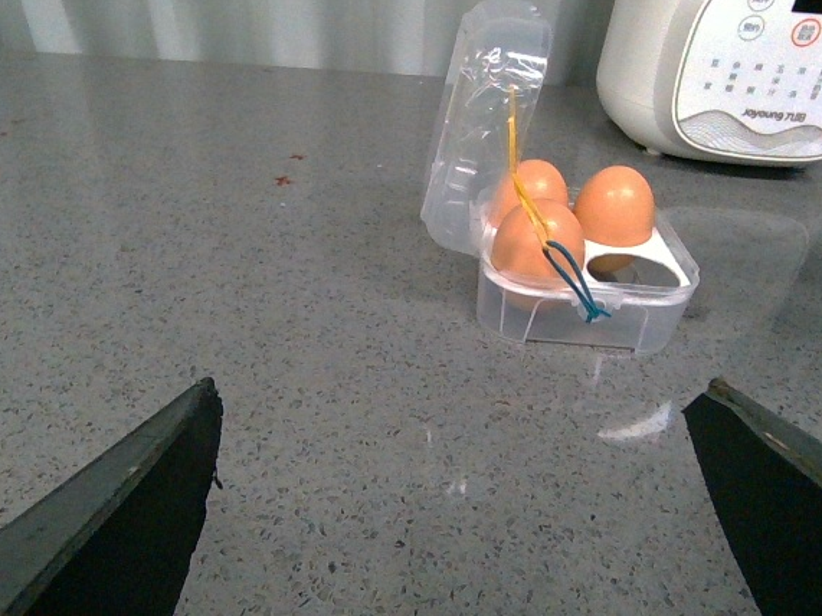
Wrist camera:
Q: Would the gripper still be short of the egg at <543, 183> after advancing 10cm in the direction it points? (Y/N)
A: Y
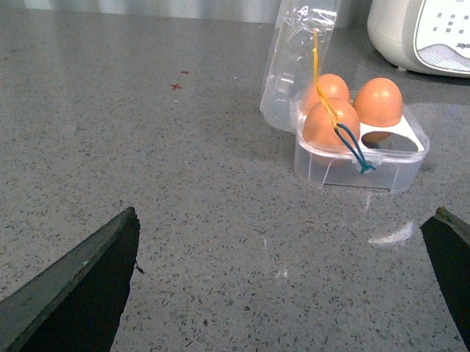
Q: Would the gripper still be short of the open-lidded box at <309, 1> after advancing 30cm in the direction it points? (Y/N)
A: N
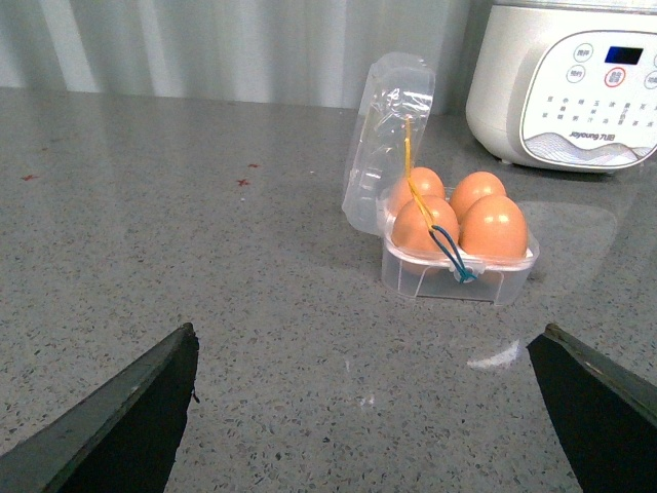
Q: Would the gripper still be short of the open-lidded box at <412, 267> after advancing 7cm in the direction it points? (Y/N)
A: Y
